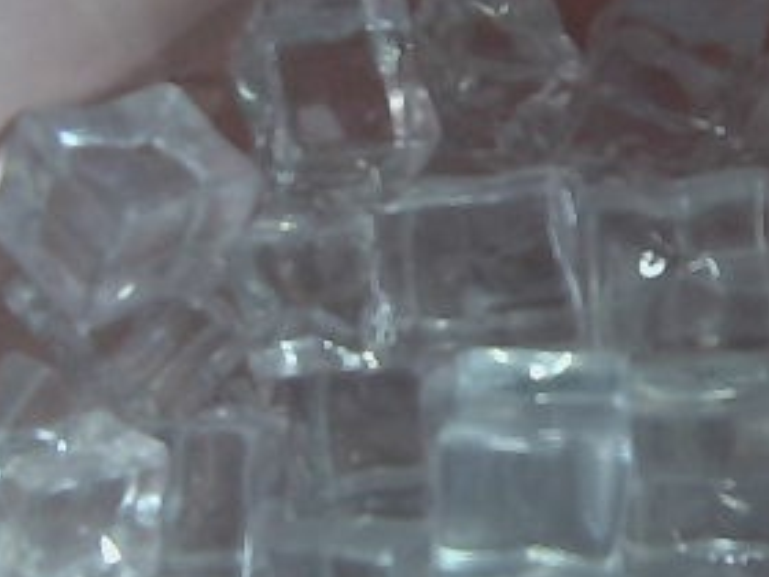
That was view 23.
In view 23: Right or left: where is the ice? left
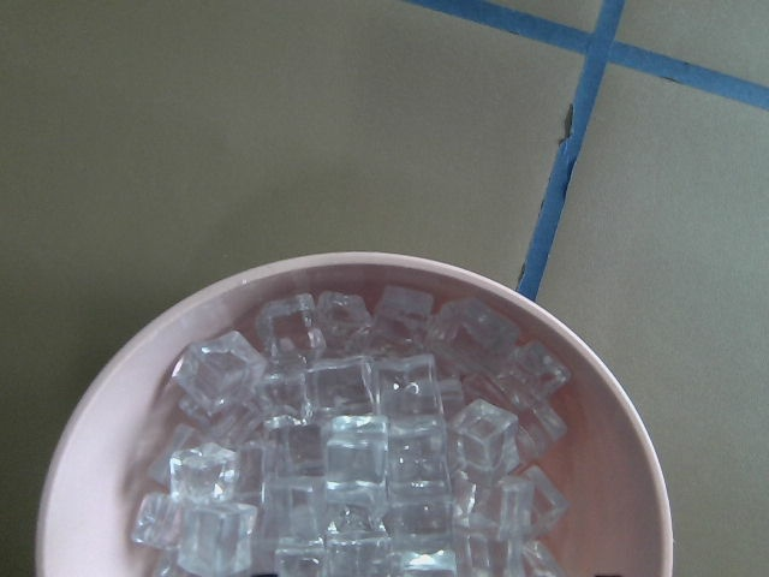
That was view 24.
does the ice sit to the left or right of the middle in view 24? left
